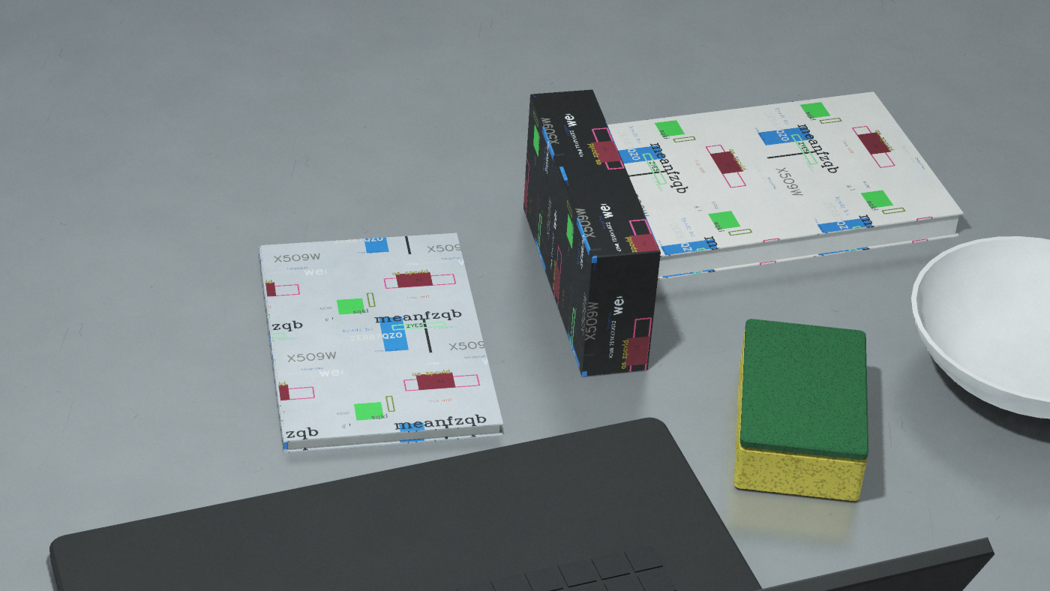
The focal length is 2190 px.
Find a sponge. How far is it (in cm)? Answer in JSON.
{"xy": [802, 410], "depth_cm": 123.7}
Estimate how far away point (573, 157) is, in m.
1.330
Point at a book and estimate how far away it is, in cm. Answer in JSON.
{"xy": [376, 343], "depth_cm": 131.0}
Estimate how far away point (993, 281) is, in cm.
137.0
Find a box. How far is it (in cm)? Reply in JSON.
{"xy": [590, 233], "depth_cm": 127.0}
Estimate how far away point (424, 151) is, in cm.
148.6
